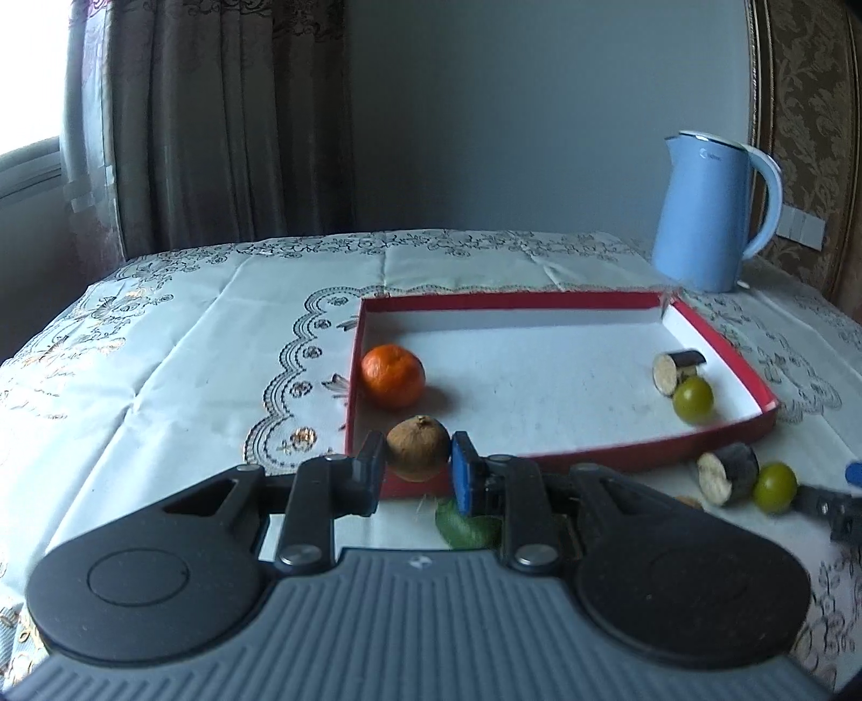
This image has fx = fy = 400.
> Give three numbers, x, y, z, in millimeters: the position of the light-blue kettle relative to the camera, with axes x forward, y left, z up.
(465, -406, 138)
